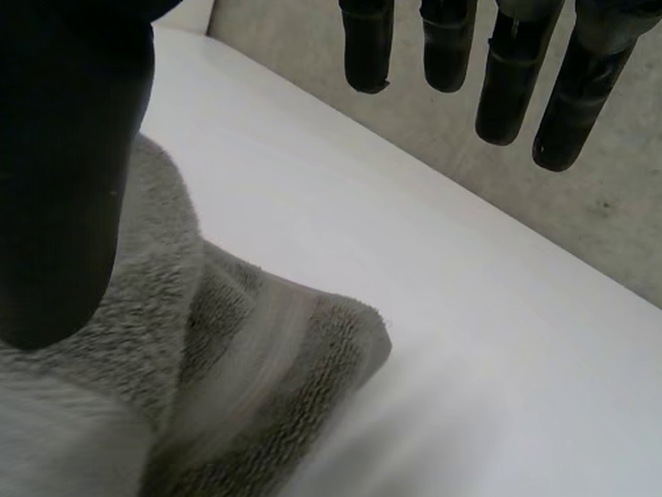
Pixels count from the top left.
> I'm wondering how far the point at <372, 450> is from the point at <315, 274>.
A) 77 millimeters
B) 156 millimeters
B
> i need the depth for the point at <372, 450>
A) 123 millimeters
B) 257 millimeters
B
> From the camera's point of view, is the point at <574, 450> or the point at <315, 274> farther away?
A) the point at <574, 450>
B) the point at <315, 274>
B
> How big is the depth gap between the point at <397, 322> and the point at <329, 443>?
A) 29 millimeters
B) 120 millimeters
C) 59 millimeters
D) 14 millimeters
B
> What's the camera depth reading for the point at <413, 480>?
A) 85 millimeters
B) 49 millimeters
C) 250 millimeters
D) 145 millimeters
C
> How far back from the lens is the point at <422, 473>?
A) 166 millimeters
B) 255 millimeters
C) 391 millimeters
B
